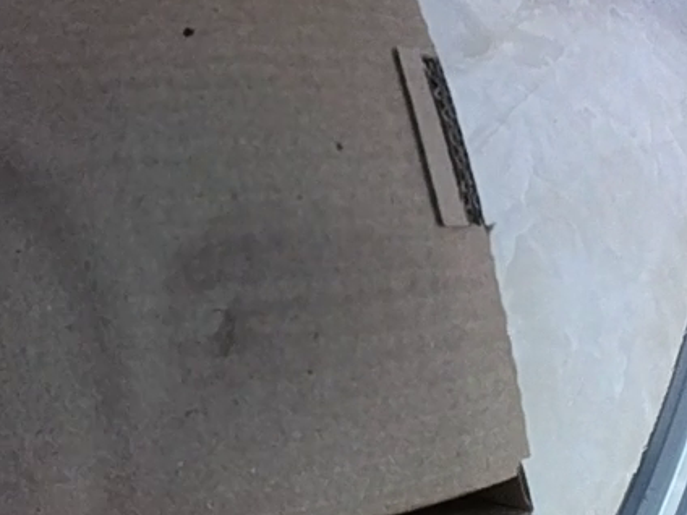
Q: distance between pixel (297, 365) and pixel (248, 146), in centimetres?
2.9
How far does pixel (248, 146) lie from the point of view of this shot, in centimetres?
7.5
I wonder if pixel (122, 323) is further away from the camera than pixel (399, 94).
No
